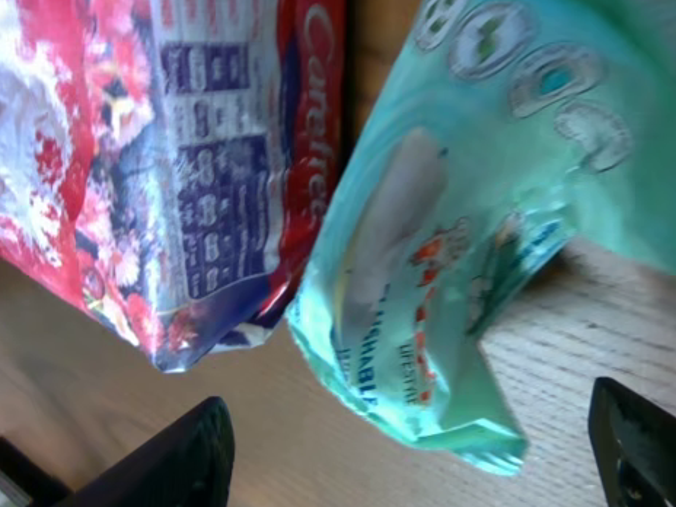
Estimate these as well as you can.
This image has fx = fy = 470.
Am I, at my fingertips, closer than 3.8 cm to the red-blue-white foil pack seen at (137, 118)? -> No
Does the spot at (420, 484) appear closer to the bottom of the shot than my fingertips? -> Yes.
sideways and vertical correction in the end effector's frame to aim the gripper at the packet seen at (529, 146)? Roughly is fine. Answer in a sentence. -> In gripper coordinates, pointing the fingers straight at the packet seen at (529, 146) calls for a shift of 2 cm to the right and 6 cm up.
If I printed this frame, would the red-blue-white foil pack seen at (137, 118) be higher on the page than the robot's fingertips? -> Yes.
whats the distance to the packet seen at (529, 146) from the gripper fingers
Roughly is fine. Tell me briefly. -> Approximately 6 cm.
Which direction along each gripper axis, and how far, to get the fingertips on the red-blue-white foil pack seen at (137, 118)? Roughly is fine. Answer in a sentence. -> You'd move 5 cm to the left, 6 cm up and 2 cm forward.
